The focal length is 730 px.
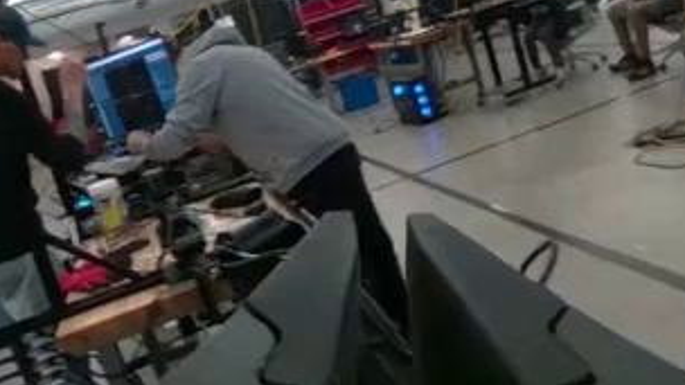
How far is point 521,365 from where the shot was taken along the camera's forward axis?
6.8cm

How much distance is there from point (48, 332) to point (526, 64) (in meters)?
5.217

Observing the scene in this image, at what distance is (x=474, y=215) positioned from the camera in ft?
13.942

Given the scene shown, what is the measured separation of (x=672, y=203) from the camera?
3625 mm

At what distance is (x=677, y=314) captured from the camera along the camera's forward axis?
2.743 m

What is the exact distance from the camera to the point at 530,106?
20.054 feet

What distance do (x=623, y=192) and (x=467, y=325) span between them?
414.3cm

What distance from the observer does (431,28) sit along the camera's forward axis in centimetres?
616.0

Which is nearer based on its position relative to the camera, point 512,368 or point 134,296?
point 512,368

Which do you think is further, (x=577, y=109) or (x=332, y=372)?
(x=577, y=109)

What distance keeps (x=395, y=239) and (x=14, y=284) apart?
2511 millimetres

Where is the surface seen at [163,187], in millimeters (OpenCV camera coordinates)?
(-557, -17, 2271)

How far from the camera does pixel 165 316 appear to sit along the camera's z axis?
6.299 ft

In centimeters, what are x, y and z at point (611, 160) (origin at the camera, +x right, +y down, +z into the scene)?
(160.8, -19.7, 443.6)

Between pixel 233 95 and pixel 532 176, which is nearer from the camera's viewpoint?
pixel 233 95

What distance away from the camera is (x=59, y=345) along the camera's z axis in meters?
1.869

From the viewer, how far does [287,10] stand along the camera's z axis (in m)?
5.942

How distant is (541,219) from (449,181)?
1140 mm

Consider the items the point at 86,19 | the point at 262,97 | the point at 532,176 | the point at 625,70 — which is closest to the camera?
the point at 262,97

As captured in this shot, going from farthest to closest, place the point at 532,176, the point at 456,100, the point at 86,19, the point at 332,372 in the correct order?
the point at 456,100
the point at 86,19
the point at 532,176
the point at 332,372

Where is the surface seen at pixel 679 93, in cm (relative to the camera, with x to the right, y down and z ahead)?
(241.9, -72.0, 528.8)

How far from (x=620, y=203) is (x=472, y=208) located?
876 mm

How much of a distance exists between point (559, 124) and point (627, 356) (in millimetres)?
5586
